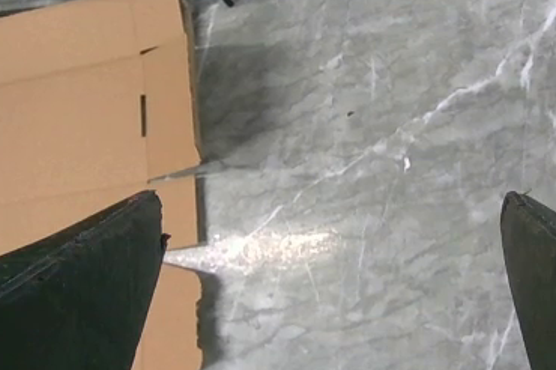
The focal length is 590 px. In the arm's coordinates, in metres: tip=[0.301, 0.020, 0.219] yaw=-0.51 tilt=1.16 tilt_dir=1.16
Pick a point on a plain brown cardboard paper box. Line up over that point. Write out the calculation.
Plain brown cardboard paper box: pixel (30, 121)
Going straight down, the gripper lands at: (428, 260)
Offset right in the image ≈ -0.285 m
Offset up in the image ≈ 0.104 m
Image right, in the arm's axes = (cos(yaw), sin(yaw)) = (cos(-0.51), sin(-0.51)) = (0.873, -0.488)
Image up, in the arm's axes = (-sin(yaw), cos(yaw)) = (0.488, 0.873)
Move = offset right × image right + offset up × image up = -0.285 × (0.873, -0.488) + 0.104 × (0.488, 0.873) = (-0.198, 0.230) m
New position = tip + move = (0.301, 0.020) + (-0.198, 0.230) = (0.103, 0.250) m
Length of the move = √((-0.198)² + 0.230²) = 0.303 m
Lined up before the move (within 0.02 m)? 0.303 ≥ 0.02, so no
